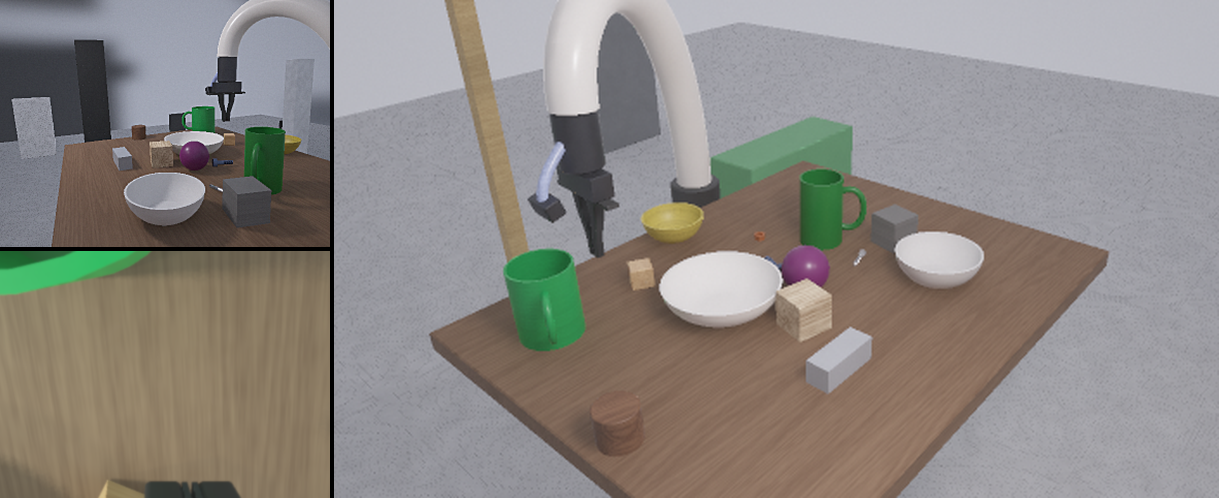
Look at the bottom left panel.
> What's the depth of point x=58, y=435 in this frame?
Around 0.158 meters.
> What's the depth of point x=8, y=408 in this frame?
Around 0.153 meters.
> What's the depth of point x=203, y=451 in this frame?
Around 0.166 meters.
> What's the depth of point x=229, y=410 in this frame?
Around 0.161 meters.
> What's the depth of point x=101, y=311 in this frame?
Around 0.146 meters.
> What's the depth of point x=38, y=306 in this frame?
Around 0.143 meters.
